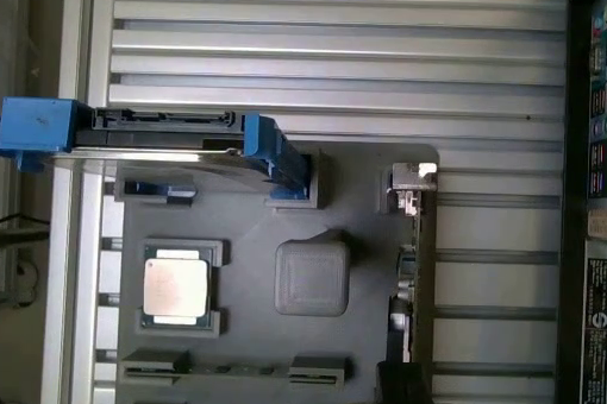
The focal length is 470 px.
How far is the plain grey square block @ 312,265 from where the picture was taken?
18.1 centimetres
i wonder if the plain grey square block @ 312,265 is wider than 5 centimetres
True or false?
False
